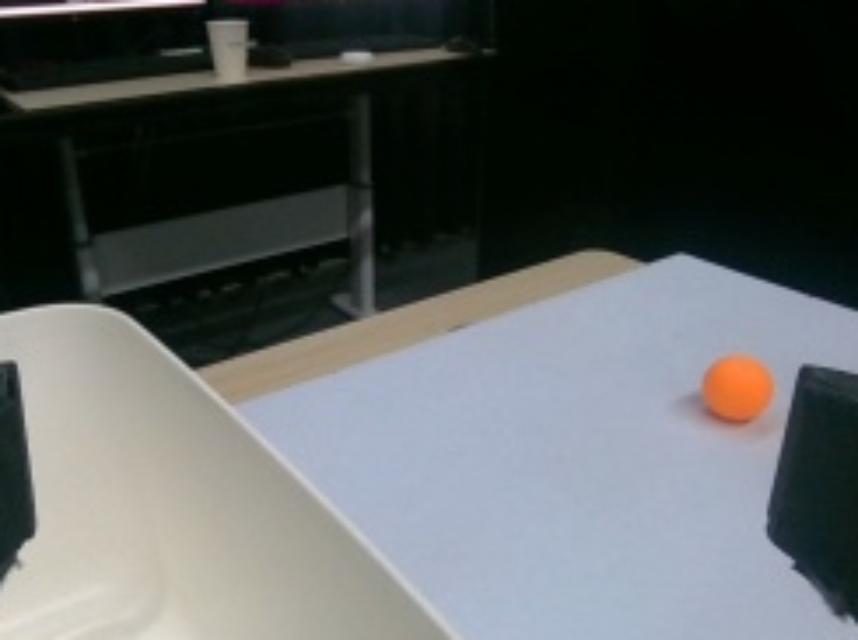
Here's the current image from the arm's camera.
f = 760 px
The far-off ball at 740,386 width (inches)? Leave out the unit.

1.5

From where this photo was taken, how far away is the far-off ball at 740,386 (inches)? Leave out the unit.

18.4

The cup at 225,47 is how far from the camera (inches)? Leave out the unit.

56.9

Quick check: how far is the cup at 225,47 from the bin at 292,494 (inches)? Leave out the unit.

54.6

